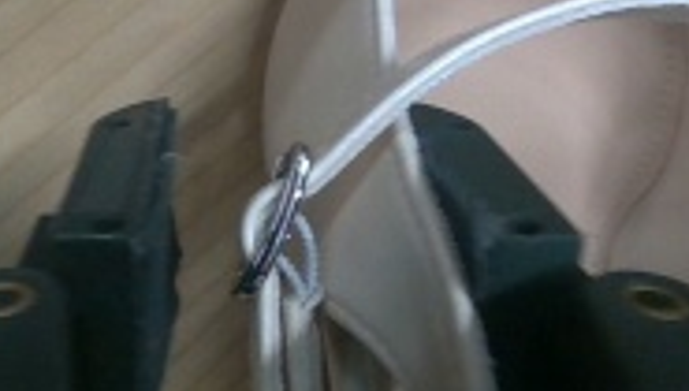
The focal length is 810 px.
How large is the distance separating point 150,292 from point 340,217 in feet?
0.078

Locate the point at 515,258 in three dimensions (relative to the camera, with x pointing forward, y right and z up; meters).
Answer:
(0.079, 0.015, -0.006)

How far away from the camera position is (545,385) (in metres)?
0.080

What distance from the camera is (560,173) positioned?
0.154 metres

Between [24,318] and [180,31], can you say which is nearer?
[24,318]

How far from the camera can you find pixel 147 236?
7.8 centimetres

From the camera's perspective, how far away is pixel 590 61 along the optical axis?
0.157m

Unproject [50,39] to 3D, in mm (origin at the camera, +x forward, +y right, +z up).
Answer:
(138, -53, 28)

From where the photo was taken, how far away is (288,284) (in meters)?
0.090

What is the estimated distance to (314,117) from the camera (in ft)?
0.334

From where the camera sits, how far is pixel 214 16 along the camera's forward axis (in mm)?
149

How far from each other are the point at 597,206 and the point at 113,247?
0.343ft

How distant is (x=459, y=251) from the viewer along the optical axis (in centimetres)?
8.2

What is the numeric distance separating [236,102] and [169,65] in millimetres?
14

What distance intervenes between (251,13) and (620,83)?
69mm

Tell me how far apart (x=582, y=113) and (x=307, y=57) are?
0.066 meters

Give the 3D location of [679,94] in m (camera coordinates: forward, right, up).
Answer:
(0.158, 0.060, 0.019)

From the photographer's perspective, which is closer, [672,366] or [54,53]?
[672,366]

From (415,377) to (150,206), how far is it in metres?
0.031

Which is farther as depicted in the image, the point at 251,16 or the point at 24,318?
the point at 251,16

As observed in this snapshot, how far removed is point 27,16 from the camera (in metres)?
0.138

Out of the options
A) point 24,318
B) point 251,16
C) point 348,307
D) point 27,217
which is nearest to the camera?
point 24,318

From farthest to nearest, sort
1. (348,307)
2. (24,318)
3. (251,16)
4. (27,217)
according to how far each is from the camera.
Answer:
(251,16)
(27,217)
(348,307)
(24,318)
